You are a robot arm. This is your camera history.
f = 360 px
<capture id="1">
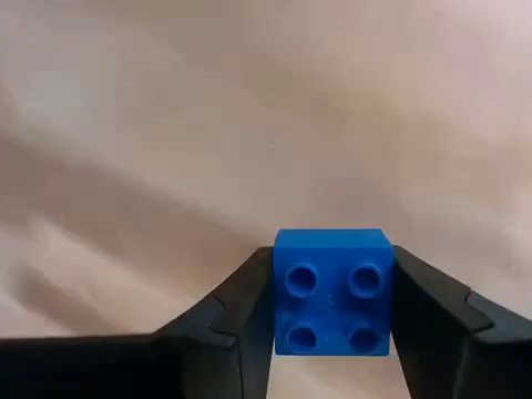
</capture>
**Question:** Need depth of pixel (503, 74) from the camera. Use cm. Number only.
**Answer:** 14.1

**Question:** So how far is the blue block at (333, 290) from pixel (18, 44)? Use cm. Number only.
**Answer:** 20.1

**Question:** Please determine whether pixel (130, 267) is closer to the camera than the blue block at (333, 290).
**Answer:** no

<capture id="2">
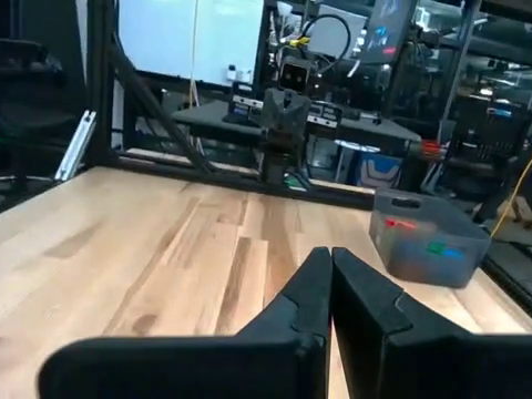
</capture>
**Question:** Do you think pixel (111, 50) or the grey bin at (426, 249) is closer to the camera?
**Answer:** grey bin at (426, 249)

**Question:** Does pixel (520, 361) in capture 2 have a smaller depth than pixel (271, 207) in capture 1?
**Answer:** yes

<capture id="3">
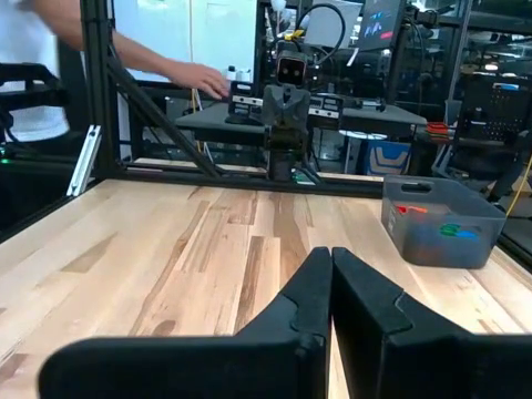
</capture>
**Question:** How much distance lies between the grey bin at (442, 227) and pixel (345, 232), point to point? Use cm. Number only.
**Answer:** 16.2

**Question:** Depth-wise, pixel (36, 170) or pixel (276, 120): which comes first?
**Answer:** pixel (276, 120)

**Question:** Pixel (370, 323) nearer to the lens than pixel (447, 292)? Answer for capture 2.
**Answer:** yes

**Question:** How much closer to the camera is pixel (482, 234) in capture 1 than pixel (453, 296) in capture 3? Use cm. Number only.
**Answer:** 28.1

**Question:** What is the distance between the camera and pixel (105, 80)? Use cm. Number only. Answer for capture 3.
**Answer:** 69.7

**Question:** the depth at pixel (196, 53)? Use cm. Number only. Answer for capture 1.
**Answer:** 17.1

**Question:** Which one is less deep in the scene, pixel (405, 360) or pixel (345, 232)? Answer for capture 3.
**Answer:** pixel (405, 360)

